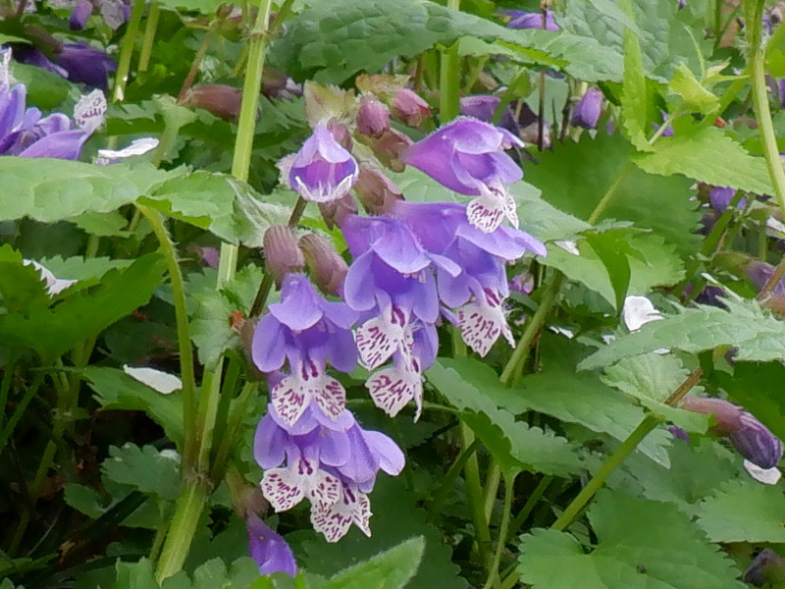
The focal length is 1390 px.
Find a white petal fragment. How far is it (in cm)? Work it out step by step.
Pixel: (154, 379)
Opposite edges: (123, 368), (182, 387)
Size in pixels = sqrt((182 - 123)^2 + (387 - 368)^2) = 62 px
Physical size ≈ 1.4 cm
Depth = focal length * physical size / size in pixels = 1390 * 1.4 / 62 = 31.4 cm
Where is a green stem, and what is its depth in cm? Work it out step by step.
Pixel: (182, 332)
Opposite edges: (154, 210), (193, 463)
Size in pixels = sqrt((193 - 154)^2 + (463 - 210)^2) = 256 px
Physical size ≈ 5.3 cm
Depth = focal length * physical size / size in pixels = 1390 * 5.3 / 256 = 28.8 cm
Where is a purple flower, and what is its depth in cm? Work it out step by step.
Pixel: (474, 267)
Opposite edges: (439, 204), (511, 344)
Size in pixels = sqrt((511 - 439)^2 + (344 - 204)^2) = 157 px
Physical size ≈ 2.9 cm
Depth = focal length * physical size / size in pixels = 1390 * 2.9 / 157 = 25.7 cm
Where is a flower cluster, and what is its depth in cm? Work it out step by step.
Pixel: (377, 292)
Opposite edges: (314, 527), (424, 103)
Size in pixels = sqrt((424 - 314)^2 + (527 - 103)^2) = 438 px
Physical size ≈ 8.1 cm
Depth = focal length * physical size / size in pixels = 1390 * 8.1 / 438 = 25.7 cm
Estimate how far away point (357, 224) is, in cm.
26.1
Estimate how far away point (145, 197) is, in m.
0.249
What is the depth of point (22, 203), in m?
0.246
